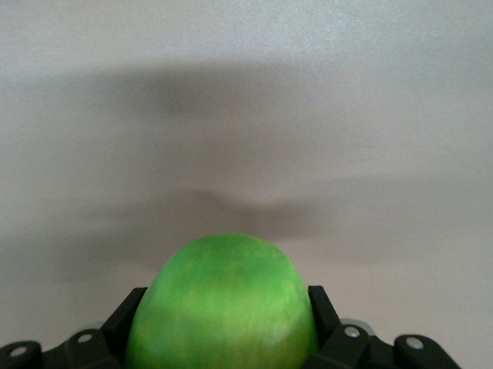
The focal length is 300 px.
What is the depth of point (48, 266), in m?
0.263
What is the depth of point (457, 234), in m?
0.239
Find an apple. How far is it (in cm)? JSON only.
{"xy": [226, 304], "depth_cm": 10.8}
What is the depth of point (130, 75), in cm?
19.4
